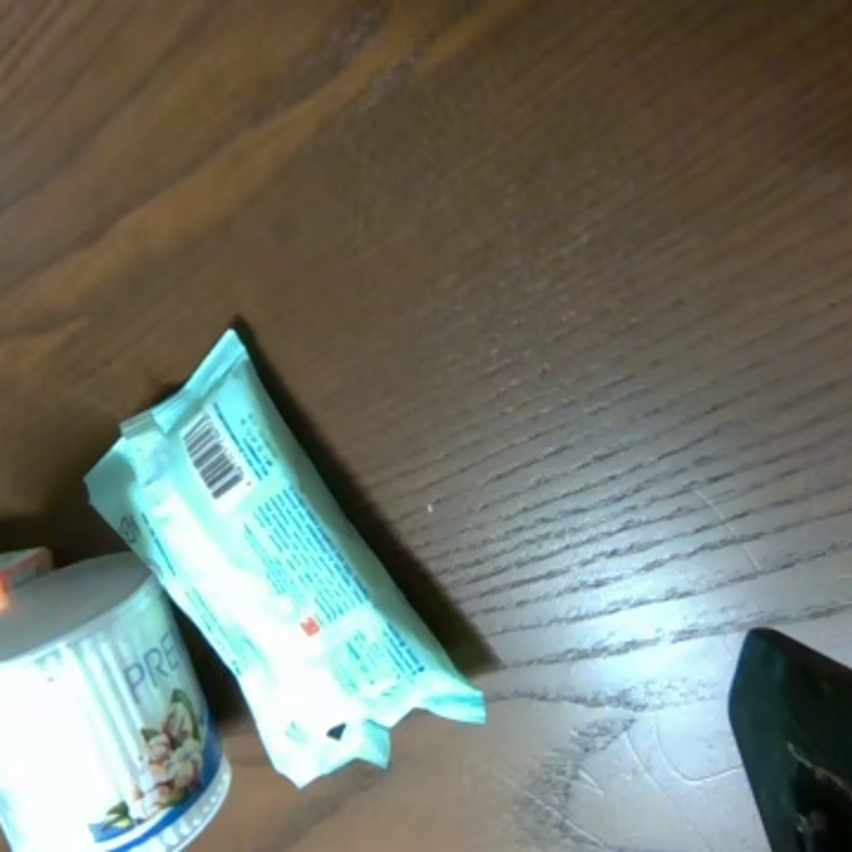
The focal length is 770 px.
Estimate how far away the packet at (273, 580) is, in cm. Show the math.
Actual size ≈ 13.1 cm
Endpoints: (156, 407), (390, 751)
Apparent size = √((390 − 156)² + (751 − 407)²) = 416 px
Depth = focal length × actual size / apparent size = 770 × 13.1 / 416 = 24.2 cm
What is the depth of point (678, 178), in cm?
17.3
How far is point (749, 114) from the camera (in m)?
0.163
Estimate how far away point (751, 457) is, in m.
0.182
